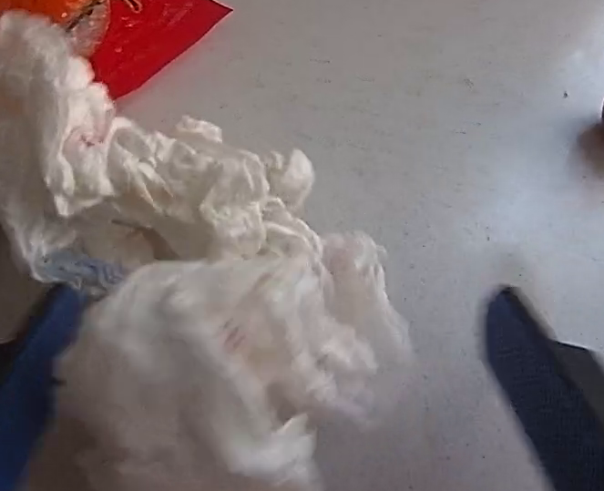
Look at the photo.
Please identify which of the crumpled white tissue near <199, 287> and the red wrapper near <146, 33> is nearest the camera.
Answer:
the crumpled white tissue
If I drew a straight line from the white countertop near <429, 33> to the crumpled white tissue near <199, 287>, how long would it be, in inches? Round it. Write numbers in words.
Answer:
six inches
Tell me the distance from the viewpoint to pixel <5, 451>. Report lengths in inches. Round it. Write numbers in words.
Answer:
three inches
